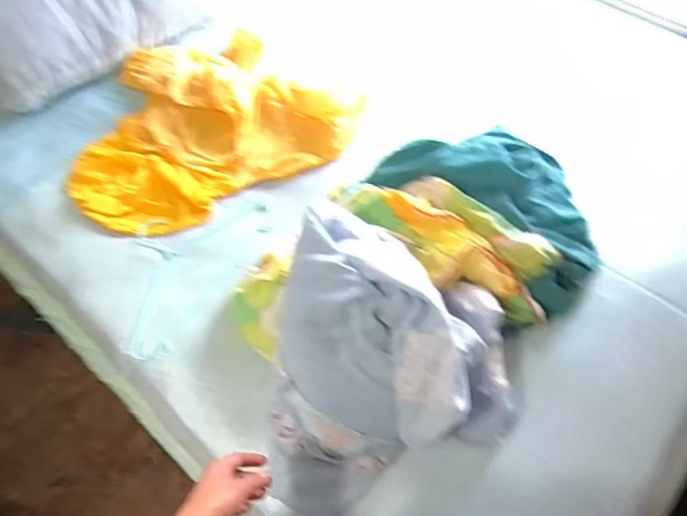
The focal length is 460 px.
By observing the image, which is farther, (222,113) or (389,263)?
(222,113)

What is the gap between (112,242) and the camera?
3.034 feet

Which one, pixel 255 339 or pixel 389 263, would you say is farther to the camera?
pixel 255 339

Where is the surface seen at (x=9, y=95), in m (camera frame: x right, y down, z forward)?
(-0.772, -0.375, 1.072)

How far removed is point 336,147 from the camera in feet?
3.391

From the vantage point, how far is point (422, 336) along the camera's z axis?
1.949ft

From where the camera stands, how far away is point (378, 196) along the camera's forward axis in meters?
0.801

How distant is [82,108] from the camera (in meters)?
1.116

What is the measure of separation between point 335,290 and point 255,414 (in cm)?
31.0

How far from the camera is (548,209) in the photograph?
83.7cm

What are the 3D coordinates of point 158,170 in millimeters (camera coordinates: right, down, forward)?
(-404, -190, 1012)

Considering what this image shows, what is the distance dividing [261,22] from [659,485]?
135.7cm

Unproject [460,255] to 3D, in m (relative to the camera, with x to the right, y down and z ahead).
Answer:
(0.179, -0.003, 0.707)

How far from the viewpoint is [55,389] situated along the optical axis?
126.9 centimetres

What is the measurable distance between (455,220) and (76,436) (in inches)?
43.29

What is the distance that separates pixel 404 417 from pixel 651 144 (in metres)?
0.936

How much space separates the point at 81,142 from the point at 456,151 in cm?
86.8

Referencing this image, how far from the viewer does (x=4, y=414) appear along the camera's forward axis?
1.234 metres

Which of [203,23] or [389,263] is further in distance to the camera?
[203,23]

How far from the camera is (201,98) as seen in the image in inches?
41.57

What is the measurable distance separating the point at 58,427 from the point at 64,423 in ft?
0.074

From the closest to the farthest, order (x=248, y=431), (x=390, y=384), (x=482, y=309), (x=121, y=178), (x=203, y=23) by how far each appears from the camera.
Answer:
1. (x=390, y=384)
2. (x=482, y=309)
3. (x=248, y=431)
4. (x=121, y=178)
5. (x=203, y=23)

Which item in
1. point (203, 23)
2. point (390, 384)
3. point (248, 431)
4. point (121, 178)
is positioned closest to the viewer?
point (390, 384)
